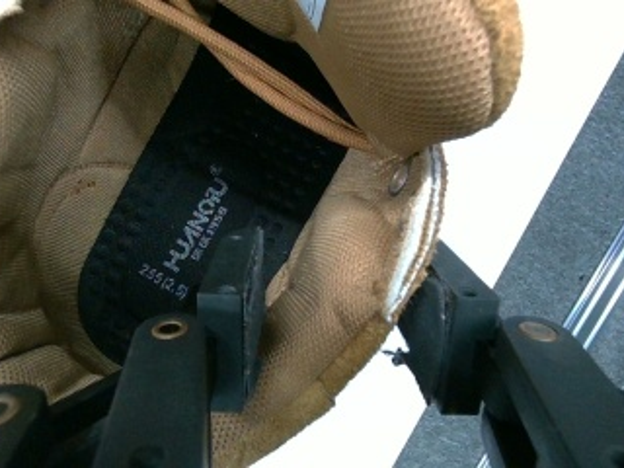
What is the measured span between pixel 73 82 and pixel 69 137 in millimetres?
19

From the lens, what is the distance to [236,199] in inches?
6.83

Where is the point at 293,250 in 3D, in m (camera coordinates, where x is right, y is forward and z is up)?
(-0.008, 0.174, -0.007)

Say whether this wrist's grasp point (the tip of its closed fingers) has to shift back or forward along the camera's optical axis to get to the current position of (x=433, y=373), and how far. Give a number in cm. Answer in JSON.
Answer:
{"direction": "back", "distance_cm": 3.4}

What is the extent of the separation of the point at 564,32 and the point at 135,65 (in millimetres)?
230

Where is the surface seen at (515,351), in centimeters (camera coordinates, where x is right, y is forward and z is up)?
(3.0, 6.5, -1.8)

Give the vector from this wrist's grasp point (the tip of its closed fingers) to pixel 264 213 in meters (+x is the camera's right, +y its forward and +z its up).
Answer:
(-0.023, 0.063, 0.015)

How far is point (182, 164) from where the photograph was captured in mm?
170

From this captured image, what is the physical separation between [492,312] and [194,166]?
132mm

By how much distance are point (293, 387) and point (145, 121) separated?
123 mm

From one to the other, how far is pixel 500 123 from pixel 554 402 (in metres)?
0.217

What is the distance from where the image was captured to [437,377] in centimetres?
7.7

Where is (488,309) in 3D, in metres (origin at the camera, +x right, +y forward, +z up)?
(0.030, 0.073, -0.013)

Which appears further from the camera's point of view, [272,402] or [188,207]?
[188,207]

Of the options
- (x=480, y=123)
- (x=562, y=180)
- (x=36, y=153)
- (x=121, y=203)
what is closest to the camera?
(x=480, y=123)

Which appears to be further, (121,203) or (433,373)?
(121,203)

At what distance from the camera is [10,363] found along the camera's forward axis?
8.6 centimetres

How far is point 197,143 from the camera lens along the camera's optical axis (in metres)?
0.172

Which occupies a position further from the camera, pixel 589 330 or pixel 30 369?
pixel 589 330

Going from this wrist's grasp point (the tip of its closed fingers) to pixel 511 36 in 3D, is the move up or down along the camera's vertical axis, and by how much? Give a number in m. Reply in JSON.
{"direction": "up", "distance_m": 0.032}

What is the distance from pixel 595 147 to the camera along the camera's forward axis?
0.923m

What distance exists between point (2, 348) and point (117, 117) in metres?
0.090

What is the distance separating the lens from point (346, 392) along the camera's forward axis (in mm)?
245

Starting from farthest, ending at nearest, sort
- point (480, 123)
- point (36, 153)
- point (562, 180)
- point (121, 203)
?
point (562, 180), point (121, 203), point (36, 153), point (480, 123)

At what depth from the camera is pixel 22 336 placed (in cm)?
8.7

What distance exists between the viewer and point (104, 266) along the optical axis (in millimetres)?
162

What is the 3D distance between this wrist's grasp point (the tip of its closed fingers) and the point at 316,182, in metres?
0.074
